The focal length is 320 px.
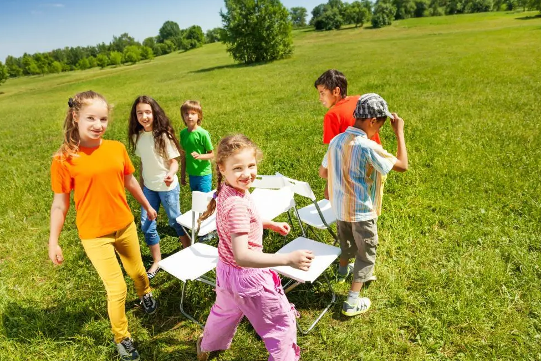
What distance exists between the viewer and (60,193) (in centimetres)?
284

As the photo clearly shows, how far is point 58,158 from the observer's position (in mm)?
2753

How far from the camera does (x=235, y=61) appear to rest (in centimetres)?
4154

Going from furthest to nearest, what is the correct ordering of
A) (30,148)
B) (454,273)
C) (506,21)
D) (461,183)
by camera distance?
(506,21) → (30,148) → (461,183) → (454,273)

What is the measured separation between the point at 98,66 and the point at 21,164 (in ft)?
279

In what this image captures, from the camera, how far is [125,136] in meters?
11.2

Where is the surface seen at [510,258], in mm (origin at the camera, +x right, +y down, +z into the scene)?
(3019, 981, 3955)

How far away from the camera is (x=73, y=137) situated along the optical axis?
9.29 feet

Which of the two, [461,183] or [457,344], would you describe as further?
[461,183]

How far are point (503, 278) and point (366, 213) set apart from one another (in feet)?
6.58

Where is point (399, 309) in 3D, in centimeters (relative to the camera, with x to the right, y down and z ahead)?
(142, 140, 346)

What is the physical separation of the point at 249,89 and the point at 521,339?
55.8ft

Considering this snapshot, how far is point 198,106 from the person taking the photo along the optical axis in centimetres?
453

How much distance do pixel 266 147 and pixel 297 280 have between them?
5.61m

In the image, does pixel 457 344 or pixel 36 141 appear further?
pixel 36 141

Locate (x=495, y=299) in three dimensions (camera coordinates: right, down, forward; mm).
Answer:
(2444, 1286, 3411)

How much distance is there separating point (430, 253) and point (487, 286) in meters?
0.76

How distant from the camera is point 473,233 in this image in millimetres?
4438

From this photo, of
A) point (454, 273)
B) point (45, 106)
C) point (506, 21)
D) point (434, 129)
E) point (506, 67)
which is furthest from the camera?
point (506, 21)

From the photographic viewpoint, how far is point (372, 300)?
3603mm

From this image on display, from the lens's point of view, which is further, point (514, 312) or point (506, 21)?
point (506, 21)

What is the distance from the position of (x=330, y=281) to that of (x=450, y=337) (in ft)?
4.54

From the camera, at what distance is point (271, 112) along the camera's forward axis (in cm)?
1230
